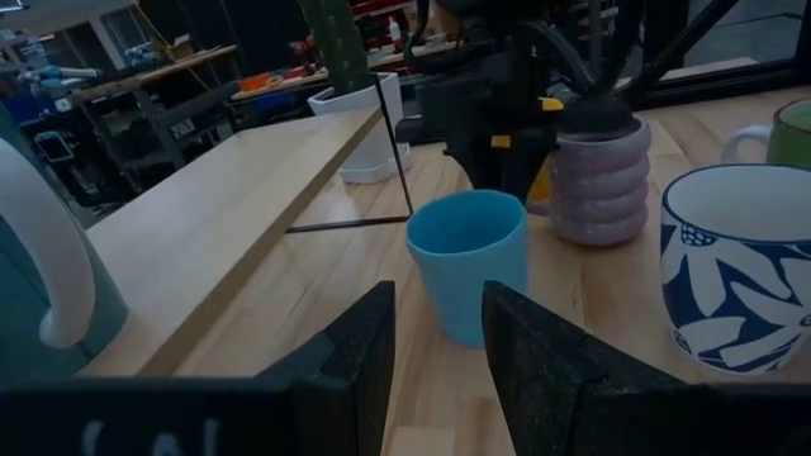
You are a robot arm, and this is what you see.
Is the blue mug at (465, 229) positioned to the left or right of the gripper in this frame?
=> right
Which is closer to the manipulator's fingertips, the lilac mug at (596, 208) or the white handle at (38, 217)?
=> white handle
What is the projected distance from the fingertips to the blue mug at (465, 229) along the approach direction in cm? No need to be exact. Number only.
=> 22
